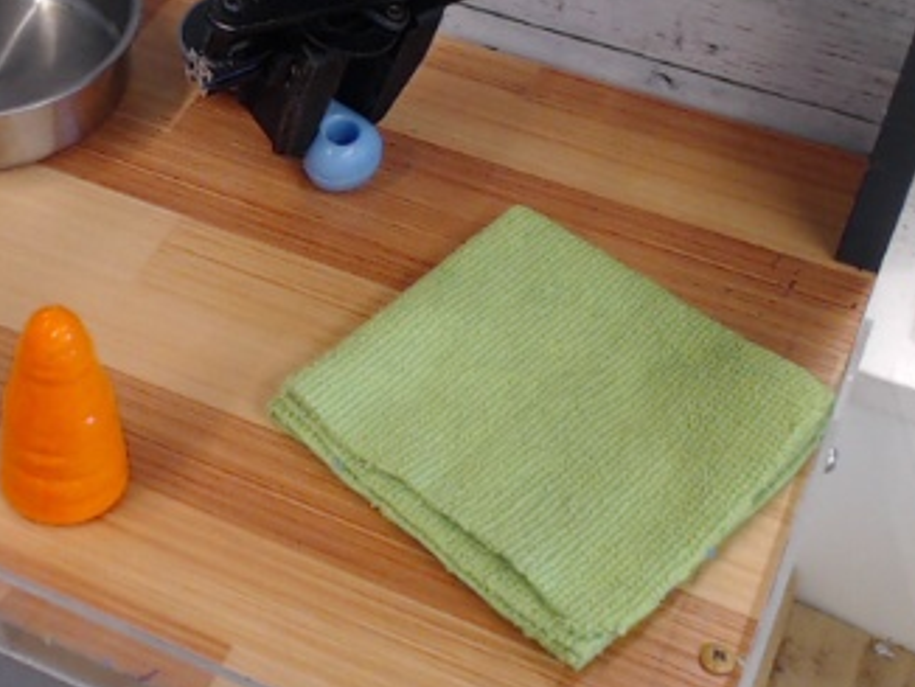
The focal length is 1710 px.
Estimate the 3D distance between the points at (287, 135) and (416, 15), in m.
0.049
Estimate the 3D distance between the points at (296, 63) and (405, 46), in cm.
4.0
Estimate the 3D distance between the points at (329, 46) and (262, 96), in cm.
4.2
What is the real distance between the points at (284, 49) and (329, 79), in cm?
1.7
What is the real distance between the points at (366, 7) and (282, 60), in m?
0.027
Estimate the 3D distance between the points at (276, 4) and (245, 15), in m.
0.010
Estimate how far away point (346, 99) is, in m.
0.505
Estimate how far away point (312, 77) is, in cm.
45.2
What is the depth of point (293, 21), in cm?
43.4
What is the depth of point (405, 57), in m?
0.476
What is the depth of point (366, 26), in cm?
46.9
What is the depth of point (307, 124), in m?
0.476
